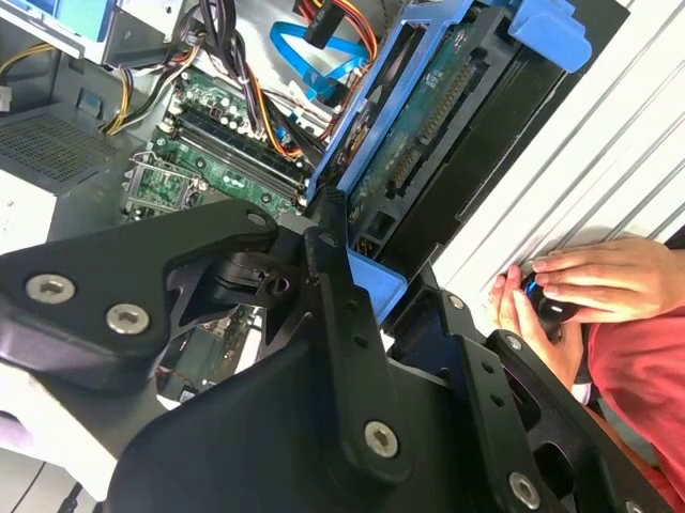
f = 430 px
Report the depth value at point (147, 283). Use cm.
I'd say 7 cm.

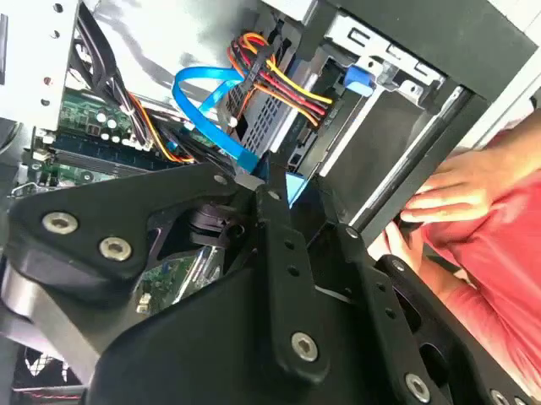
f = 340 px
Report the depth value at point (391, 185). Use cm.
I'd say 24 cm.

